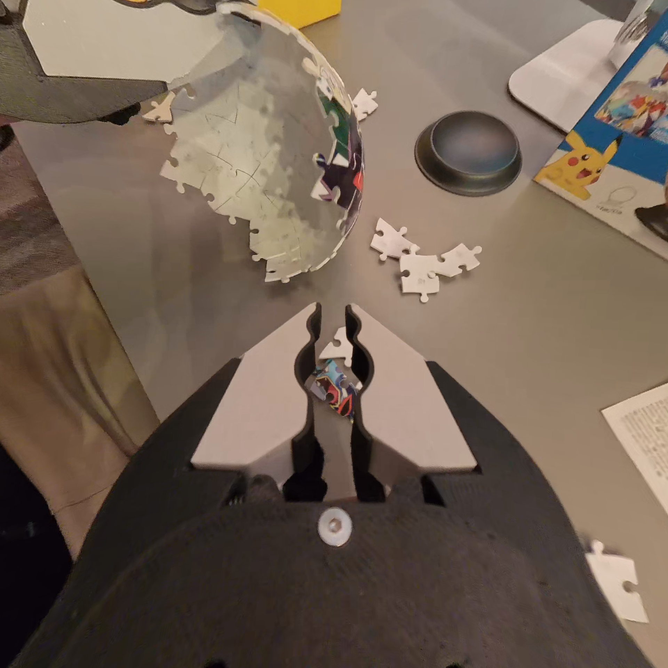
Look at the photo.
Estimate the distance from the camera to point 148,353. (in cm) A rough figure will do. 20 cm.
At what distance from the camera does point 100,11 appear (cm)? A rough figure will do. 10 cm.
What's the depth of point 489,54 in this frame (cm)? A rough figure will do. 29 cm.
Camera-to-point 595,346 range (cm)? A rough figure will do. 19 cm.
Depth of point 104,119 from the viewer (cm)? A rough figure will do. 14 cm.
is point 601,273 closer than 15 cm to the camera
Reply YES or NO. NO.
